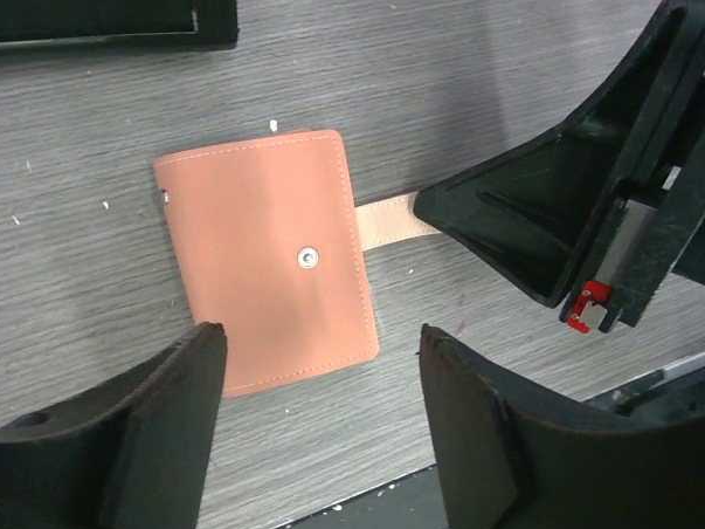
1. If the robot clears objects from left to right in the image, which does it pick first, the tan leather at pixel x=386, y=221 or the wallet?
the wallet
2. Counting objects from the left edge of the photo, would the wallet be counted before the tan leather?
yes
